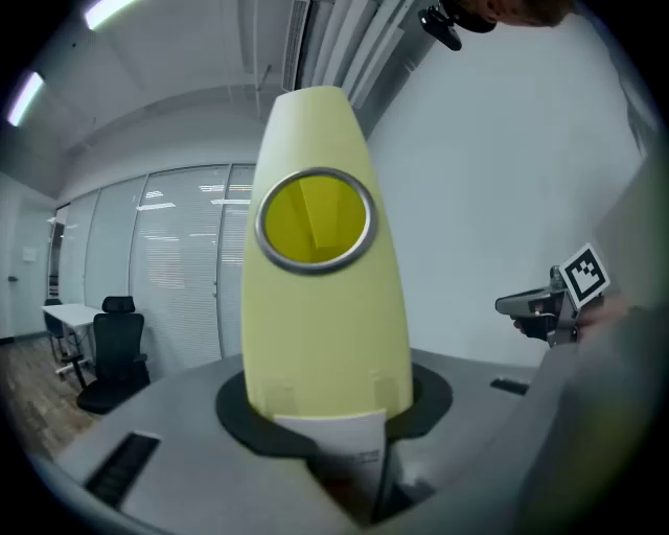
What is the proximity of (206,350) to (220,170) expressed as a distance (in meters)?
1.808

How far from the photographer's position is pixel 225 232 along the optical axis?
4.221ft

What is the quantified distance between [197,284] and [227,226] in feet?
1.994

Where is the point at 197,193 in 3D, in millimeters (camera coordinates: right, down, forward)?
(-1415, -740, 1227)

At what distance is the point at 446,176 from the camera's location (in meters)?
0.693

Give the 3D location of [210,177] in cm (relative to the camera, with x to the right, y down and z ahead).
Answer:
(-132.1, -94.4, 128.5)

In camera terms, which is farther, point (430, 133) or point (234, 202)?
point (234, 202)

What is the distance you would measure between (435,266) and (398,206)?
0.576m

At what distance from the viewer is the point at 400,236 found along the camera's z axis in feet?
3.622

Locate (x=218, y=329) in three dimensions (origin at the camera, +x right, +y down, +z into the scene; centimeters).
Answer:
(-103.1, 56.9, 116.0)

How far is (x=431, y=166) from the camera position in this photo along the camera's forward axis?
0.799m

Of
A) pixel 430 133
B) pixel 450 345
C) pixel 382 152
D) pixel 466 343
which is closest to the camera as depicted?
pixel 466 343

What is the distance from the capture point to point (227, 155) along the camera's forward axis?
1.346 metres

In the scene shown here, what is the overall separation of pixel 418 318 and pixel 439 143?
3.541ft

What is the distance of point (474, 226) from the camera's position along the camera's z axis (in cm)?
56.7

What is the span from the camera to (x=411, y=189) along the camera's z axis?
0.995m

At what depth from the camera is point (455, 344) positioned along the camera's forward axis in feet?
2.036

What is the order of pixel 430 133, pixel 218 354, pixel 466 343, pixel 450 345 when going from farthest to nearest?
1. pixel 218 354
2. pixel 430 133
3. pixel 450 345
4. pixel 466 343

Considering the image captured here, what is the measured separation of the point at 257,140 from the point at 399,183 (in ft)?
5.532

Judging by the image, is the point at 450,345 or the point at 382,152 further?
the point at 382,152

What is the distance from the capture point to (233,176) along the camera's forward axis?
1.366 m

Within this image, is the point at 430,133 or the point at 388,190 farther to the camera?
the point at 388,190

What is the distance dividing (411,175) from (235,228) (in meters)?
1.550
